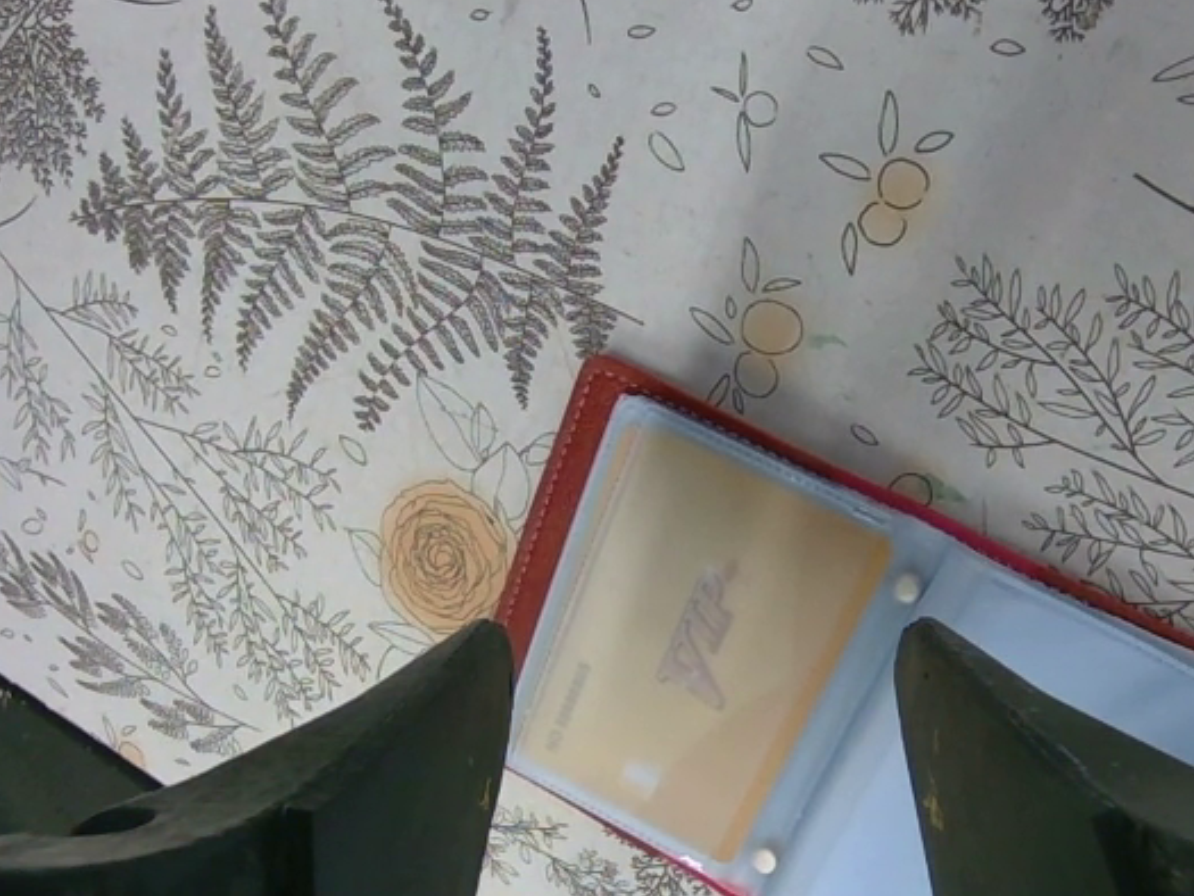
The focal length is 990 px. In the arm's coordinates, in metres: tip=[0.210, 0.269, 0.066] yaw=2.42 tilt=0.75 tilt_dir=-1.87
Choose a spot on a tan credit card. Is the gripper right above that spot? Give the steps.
Tan credit card: at (728, 576)
Spot straight below the gripper: (797, 562)
Error right in the picture ≈ -0.014 m
Error up in the picture ≈ -0.003 m
Picture right, in the arm's axes = (cos(yaw), sin(yaw)) = (cos(2.42), sin(2.42)) = (-0.751, 0.661)
Picture up, in the arm's axes = (-sin(yaw), cos(yaw)) = (-0.661, -0.751)
Move = error right * picture right + error up * picture up = -0.014 * (-0.751, 0.661) + (-0.003) * (-0.661, -0.751) = (0.012, -0.007) m
Goal = tip + move = (0.210, 0.269) + (0.012, -0.007) = (0.222, 0.262) m
Distance to move = sqrt(0.012^2 + (-0.007)^2) = 0.014 m
Lined up (within 0.02 m)? 0.014 < 0.02, so yes
